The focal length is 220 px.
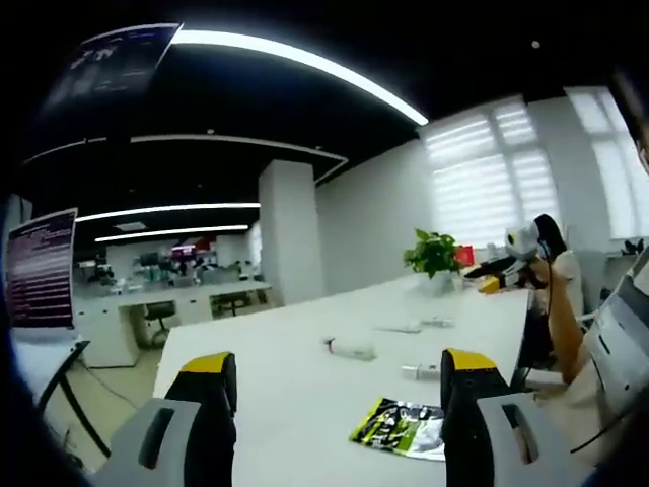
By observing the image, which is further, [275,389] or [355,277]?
[355,277]

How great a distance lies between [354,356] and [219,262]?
5236 millimetres

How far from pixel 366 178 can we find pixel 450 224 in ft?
5.122

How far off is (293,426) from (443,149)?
9.669 feet

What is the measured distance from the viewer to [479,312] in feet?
2.162

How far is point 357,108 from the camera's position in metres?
2.146

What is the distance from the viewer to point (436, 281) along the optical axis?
43.84 inches

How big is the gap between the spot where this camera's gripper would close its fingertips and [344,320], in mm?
778

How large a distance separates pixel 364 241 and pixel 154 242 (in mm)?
5083

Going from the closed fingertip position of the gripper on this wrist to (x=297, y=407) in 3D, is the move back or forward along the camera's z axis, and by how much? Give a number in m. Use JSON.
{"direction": "forward", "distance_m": 0.209}

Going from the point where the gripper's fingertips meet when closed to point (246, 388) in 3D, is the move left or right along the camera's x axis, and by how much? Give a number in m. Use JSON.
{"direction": "left", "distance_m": 0.199}

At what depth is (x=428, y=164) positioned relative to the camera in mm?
2443

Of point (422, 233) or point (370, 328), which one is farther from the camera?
point (422, 233)

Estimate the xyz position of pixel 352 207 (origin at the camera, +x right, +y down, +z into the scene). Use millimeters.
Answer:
(305, -792, 3533)

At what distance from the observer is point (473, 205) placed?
2070 millimetres

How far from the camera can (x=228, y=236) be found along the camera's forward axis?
16.825ft

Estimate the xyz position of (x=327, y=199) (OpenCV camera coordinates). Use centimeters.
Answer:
(-13.6, -106.4, 403.5)

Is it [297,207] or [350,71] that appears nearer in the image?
[350,71]

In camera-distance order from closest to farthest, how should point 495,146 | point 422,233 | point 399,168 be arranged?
point 422,233
point 495,146
point 399,168

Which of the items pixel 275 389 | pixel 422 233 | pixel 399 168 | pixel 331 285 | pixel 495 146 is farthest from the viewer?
pixel 331 285

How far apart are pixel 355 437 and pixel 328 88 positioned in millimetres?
2560

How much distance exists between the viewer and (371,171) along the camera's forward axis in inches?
125.06

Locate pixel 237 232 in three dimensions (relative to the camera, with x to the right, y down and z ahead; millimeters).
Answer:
(-2540, -583, 5262)

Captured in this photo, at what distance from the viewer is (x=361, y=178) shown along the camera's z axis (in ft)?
10.965

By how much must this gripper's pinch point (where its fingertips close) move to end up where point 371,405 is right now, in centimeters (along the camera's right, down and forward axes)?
(7.1, 22.2, 19.3)

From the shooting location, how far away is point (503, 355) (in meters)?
0.347

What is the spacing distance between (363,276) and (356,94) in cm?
262.6
